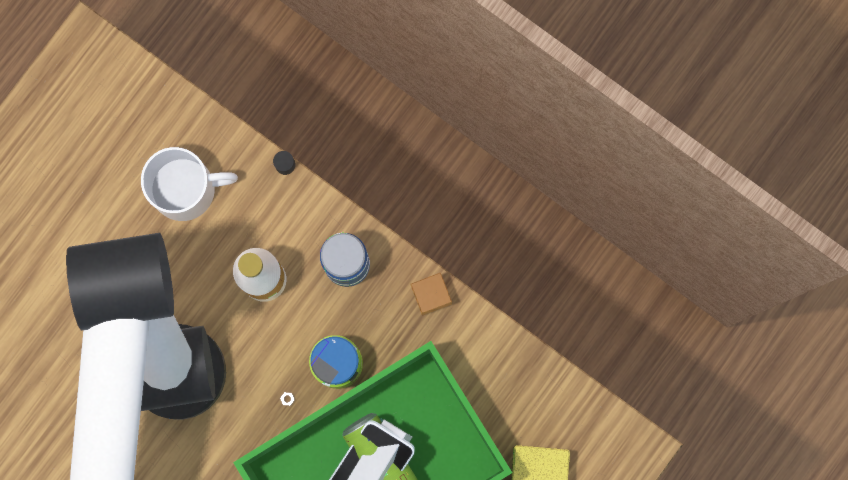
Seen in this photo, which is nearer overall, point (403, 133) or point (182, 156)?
point (182, 156)

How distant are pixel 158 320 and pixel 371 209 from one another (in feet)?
3.925

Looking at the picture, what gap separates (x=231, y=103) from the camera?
3.735 m

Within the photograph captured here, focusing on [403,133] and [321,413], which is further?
[403,133]

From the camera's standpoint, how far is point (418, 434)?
292.0 cm

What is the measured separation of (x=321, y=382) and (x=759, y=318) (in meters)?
1.102

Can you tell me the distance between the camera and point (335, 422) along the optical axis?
2922 millimetres

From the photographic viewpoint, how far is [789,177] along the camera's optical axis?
3.718 m

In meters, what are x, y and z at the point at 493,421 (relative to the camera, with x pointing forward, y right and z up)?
(2.925, 0.094, -0.244)

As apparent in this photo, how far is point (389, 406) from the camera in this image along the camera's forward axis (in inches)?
115.13

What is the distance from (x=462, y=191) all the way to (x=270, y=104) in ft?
1.190

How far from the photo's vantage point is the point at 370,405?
9.595 ft

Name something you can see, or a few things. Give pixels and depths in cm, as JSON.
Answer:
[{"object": "cylinder", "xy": [284, 162], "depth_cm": 292.2}, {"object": "mug", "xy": [180, 183], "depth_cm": 295.5}]

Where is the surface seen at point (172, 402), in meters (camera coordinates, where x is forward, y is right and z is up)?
(2.792, -0.323, -0.209)

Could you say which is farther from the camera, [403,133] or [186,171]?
[403,133]

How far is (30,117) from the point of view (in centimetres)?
296.9

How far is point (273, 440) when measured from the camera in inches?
110.39

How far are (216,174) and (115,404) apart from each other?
0.479 metres
